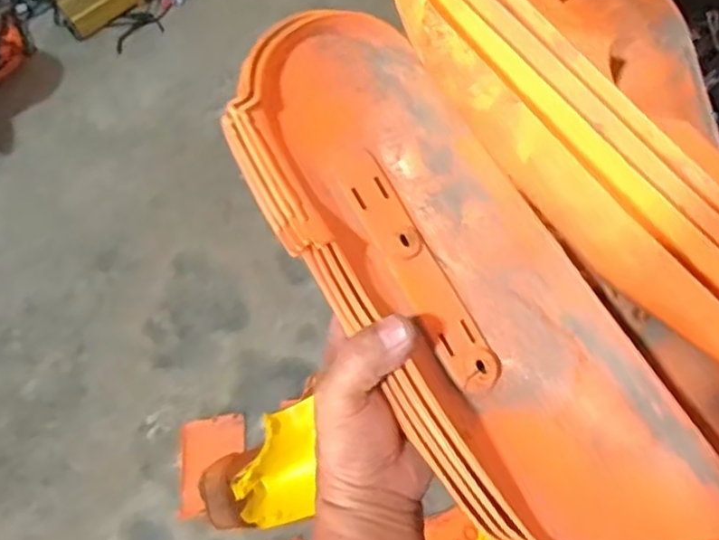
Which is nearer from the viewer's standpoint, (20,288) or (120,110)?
(20,288)

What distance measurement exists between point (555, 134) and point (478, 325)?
0.408ft

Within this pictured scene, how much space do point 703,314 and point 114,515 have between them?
1300 millimetres

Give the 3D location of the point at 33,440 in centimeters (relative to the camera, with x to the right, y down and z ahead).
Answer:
(-63.6, 33.2, 133.6)

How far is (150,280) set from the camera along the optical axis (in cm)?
147.6

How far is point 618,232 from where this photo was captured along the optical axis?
0.318 meters

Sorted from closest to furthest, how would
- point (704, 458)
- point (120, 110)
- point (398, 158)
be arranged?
1. point (704, 458)
2. point (398, 158)
3. point (120, 110)

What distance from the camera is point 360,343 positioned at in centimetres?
32.7

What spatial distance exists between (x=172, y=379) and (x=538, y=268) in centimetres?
116.2

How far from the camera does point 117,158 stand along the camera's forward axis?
161.7 centimetres

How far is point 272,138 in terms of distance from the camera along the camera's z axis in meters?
0.352

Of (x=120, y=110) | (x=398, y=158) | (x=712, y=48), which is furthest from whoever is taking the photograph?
(x=120, y=110)

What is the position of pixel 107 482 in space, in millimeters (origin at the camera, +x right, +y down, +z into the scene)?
(-507, 426, 1379)

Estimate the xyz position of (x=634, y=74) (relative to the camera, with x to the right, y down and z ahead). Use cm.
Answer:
(17.2, -12.3, 42.5)

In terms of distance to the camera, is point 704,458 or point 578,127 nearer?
point 578,127

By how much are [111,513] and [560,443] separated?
4.024ft

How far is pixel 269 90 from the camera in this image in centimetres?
35.4

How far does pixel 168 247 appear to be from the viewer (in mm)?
1496

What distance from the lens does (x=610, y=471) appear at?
35.8 centimetres

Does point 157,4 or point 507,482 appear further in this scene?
point 157,4

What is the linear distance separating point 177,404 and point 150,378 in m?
0.077

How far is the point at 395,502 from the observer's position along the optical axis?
1.174 feet

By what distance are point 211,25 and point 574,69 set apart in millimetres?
1647
